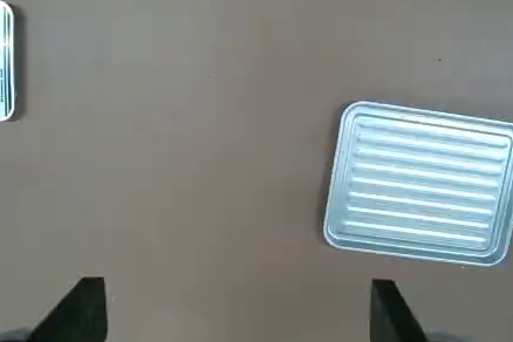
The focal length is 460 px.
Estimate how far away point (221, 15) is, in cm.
57.6
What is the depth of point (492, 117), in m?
0.605
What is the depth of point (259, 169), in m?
0.603
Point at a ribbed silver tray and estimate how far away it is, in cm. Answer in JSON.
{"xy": [425, 182], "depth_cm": 61.0}
